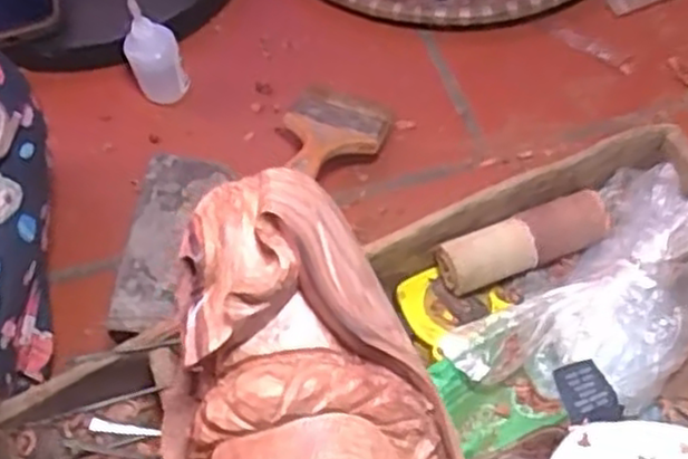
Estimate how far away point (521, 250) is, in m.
0.430
